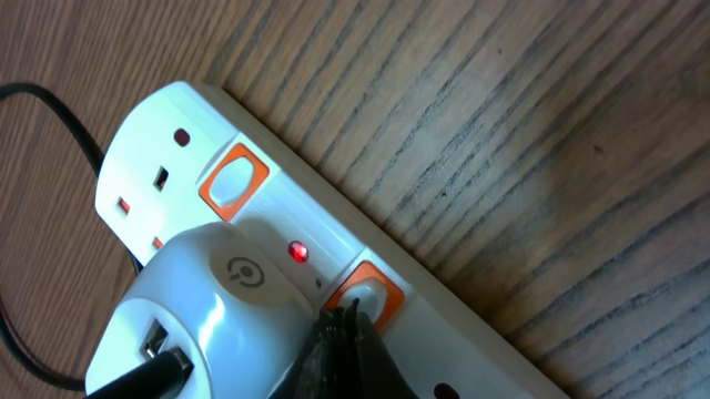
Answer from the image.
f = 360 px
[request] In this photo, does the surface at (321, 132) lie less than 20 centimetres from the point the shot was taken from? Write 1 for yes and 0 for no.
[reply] 1
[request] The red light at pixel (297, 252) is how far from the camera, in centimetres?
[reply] About 10.5 centimetres from the camera.
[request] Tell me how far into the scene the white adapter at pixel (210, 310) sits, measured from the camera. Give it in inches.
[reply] 3.0 inches, roughly.
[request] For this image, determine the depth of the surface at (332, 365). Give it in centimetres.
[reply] Around 6.4 centimetres.
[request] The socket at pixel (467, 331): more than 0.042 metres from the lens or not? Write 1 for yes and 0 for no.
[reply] 1
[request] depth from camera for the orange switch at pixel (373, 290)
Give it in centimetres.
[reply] Around 9.9 centimetres.
